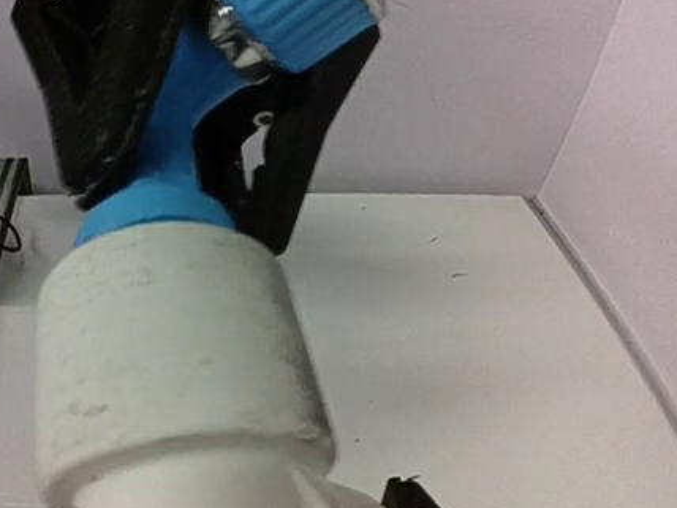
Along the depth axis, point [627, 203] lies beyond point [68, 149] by 58 centimeters.
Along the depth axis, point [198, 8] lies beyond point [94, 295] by 4 centimeters.
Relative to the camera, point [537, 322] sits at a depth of 61 centimeters.
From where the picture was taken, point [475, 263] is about 66 centimeters away.
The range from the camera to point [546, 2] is 61 centimeters.
